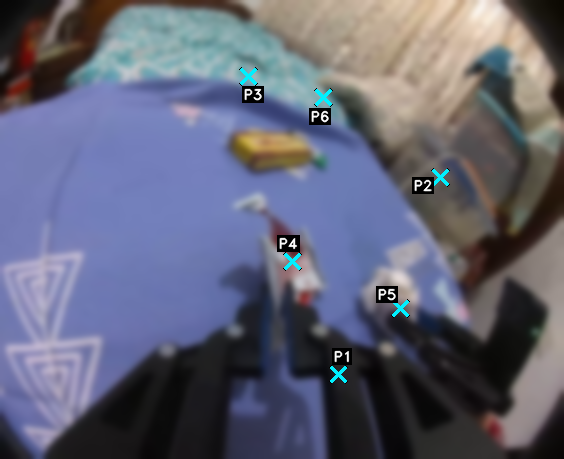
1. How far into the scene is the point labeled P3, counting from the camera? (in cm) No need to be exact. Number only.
59
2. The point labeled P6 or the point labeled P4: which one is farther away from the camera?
point labeled P6
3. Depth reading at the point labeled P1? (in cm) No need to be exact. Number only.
6
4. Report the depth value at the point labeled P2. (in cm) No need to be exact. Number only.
54
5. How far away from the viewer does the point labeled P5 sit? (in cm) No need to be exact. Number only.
16
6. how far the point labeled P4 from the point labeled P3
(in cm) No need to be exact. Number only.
74
